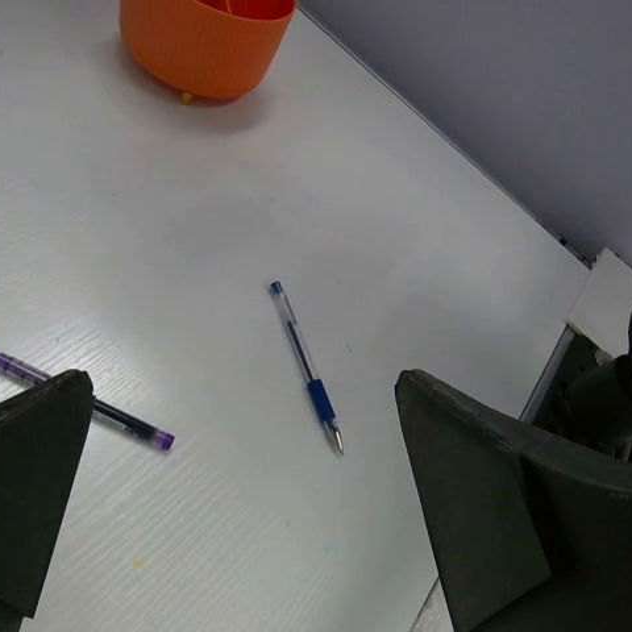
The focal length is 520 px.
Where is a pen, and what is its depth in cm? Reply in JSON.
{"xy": [316, 389], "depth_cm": 35.4}
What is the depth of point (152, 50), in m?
0.437
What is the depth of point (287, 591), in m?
0.283
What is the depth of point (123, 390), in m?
0.307
